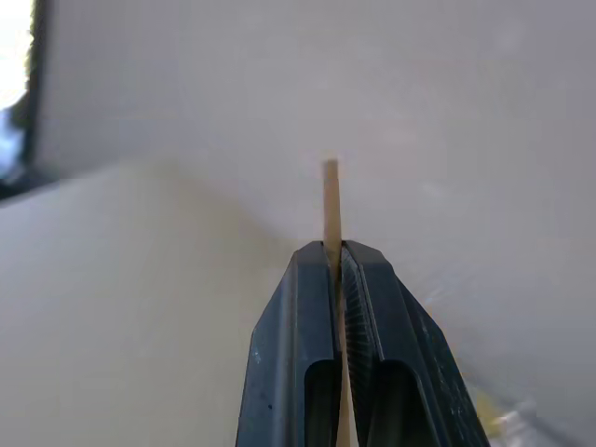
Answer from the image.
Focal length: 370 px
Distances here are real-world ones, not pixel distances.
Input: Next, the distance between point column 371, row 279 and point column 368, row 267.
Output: ~0.4 cm.
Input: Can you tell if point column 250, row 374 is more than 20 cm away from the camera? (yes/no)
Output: No.
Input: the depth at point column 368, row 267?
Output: ~7.8 cm.
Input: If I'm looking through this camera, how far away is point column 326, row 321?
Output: ~6.5 cm.
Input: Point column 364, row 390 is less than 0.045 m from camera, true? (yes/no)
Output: No.
